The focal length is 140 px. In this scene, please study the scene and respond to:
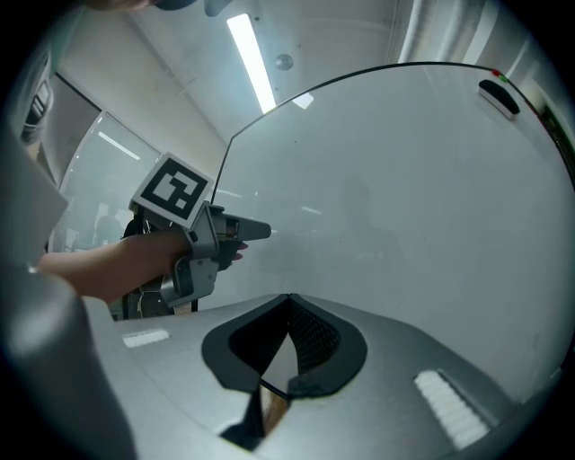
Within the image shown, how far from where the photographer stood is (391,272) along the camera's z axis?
16.1 cm

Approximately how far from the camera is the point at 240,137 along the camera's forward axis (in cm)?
54.6

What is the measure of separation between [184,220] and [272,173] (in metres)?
0.276

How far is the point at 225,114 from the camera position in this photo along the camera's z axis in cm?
187.7

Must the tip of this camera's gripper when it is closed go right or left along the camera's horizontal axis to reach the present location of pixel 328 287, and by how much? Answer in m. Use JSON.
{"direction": "right", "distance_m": 0.072}

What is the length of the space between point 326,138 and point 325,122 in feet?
0.200

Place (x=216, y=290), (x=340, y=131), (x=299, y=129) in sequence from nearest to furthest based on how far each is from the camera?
1. (x=340, y=131)
2. (x=299, y=129)
3. (x=216, y=290)

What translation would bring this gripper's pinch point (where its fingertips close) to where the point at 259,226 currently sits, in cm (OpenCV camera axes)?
(-3.7, -5.4, 9.2)

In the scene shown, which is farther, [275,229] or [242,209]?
[242,209]

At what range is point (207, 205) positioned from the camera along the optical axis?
0.136m

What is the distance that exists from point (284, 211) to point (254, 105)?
96.98 inches

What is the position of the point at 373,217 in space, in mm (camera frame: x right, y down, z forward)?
(132, -15, 192)

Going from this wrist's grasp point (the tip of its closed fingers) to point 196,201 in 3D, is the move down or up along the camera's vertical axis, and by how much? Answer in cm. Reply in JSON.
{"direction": "up", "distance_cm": 7.9}

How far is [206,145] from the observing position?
7.409 feet

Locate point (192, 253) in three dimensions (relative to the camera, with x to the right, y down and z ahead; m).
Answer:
(-0.104, 0.029, 0.128)

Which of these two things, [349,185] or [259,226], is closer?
[259,226]

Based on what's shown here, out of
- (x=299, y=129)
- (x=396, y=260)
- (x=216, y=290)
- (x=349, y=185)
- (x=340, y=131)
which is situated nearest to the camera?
(x=396, y=260)

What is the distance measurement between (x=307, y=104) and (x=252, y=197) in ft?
1.127

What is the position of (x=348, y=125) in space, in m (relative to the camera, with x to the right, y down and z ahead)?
(0.133, -0.229, 0.248)

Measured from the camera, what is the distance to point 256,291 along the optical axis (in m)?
0.288

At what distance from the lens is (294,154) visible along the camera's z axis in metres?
0.318

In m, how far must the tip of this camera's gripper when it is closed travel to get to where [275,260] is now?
0.174

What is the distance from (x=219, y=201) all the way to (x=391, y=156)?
1.767 ft

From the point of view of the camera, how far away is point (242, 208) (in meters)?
0.388

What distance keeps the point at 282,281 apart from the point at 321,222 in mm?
137

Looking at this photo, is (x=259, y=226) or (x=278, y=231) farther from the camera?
(x=278, y=231)

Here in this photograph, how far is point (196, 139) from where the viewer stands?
2015 mm
